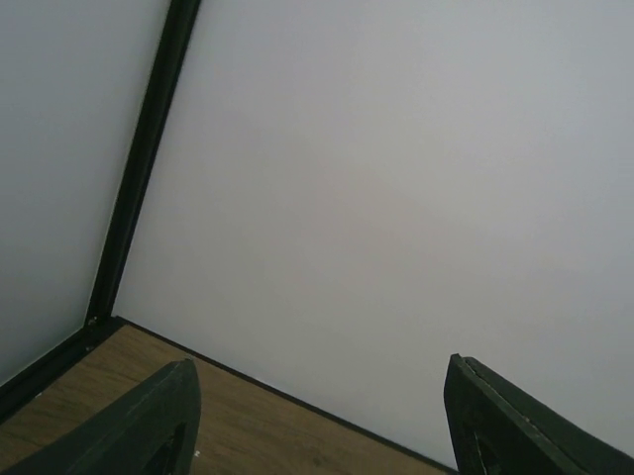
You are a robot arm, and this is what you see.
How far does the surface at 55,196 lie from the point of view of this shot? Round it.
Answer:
Approximately 47 cm
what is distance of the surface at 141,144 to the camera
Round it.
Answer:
Approximately 58 cm
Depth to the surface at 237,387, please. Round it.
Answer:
Approximately 64 cm
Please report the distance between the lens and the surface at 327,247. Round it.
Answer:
Approximately 61 cm
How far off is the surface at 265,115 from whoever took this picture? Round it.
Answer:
Approximately 56 cm
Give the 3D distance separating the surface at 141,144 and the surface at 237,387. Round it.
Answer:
Approximately 41 cm
